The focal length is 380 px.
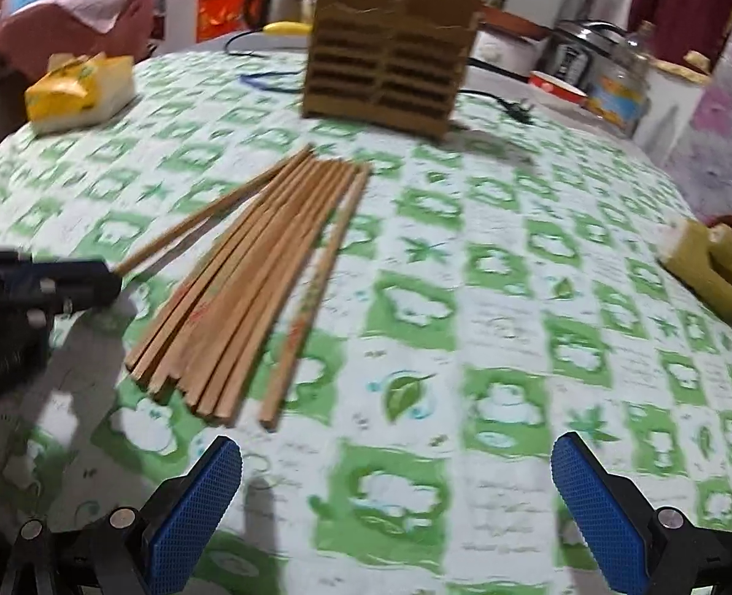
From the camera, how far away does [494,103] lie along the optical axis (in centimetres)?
48.4

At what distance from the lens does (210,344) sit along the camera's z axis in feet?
0.49

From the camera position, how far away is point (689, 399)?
0.16 meters

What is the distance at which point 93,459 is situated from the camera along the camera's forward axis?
0.11 meters

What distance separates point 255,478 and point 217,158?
23.5 cm

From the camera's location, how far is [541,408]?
0.498ft

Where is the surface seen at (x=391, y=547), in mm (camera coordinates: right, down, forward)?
(7, 83, 106)

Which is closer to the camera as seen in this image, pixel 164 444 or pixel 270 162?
pixel 164 444

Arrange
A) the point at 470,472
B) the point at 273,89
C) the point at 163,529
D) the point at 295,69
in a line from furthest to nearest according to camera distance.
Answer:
1. the point at 295,69
2. the point at 273,89
3. the point at 470,472
4. the point at 163,529

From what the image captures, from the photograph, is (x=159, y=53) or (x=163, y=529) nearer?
(x=163, y=529)

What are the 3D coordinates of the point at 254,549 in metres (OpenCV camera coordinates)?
(-0.038, 0.080, 0.099)

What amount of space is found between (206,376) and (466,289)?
13.6 cm

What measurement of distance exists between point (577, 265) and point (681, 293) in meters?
0.13

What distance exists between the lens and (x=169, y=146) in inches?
10.66

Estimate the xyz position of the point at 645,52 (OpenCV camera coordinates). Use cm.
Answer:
(57.2, -55.2, 51.1)

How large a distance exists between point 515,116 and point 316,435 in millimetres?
497

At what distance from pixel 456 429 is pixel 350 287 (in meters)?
0.09

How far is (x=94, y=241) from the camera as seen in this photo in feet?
0.61

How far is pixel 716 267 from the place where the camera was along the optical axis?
23.1 centimetres

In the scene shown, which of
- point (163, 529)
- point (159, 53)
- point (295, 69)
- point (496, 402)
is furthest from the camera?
point (159, 53)

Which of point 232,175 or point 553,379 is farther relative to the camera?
point 232,175

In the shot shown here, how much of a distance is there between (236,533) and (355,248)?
0.505 feet

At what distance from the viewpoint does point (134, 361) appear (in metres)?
0.14
